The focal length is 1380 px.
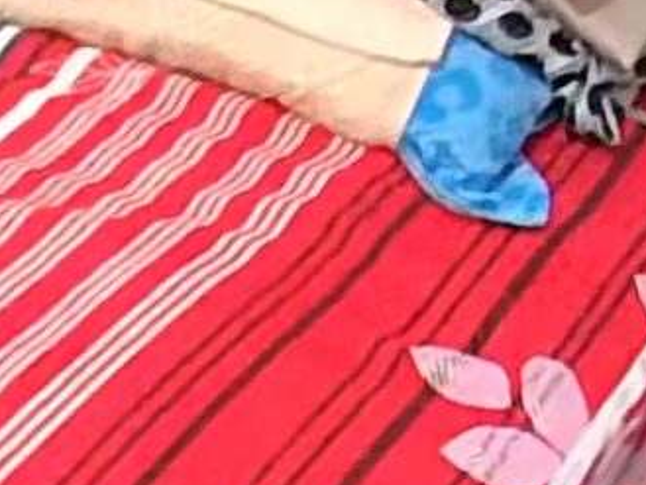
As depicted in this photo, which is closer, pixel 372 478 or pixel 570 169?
pixel 372 478

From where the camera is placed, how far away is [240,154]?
0.841 m

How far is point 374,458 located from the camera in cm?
67.8

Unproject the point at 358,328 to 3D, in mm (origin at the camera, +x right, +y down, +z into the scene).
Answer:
(19, 46, 735)

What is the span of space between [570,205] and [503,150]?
0.172 feet

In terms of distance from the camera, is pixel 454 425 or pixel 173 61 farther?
pixel 173 61

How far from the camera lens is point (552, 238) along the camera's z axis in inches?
30.96

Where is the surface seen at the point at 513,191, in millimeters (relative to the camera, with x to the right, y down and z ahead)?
(113, -30, 819)

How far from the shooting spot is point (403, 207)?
80.1 centimetres

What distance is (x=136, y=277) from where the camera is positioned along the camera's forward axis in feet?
2.497

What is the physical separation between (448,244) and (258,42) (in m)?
0.184

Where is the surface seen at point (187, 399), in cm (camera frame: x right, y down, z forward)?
(-6.9, 8.0, 69.9)

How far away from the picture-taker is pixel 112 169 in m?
0.836

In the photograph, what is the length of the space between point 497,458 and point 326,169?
0.223 m

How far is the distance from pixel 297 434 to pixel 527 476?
0.113 meters

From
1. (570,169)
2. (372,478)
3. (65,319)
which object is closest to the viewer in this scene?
(372,478)

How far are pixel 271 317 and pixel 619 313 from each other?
0.189m

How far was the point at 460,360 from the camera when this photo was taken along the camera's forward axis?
724 mm

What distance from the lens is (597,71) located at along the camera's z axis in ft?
2.718

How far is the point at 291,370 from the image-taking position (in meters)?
0.712

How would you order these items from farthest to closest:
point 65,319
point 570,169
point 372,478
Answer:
point 570,169, point 65,319, point 372,478

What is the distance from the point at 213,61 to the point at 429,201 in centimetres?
17.2

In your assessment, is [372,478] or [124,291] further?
[124,291]
